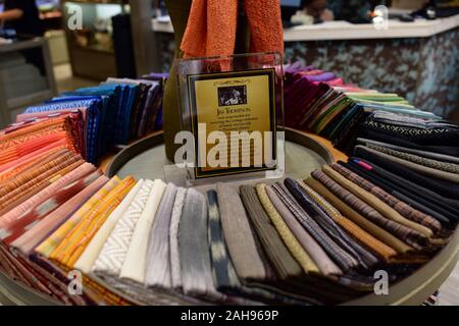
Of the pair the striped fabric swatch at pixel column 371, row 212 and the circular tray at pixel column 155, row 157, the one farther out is the circular tray.
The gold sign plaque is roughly 14.4 centimetres across.
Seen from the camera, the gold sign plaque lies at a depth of 115.7 centimetres.
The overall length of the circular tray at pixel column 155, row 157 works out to 44.2 centimetres.
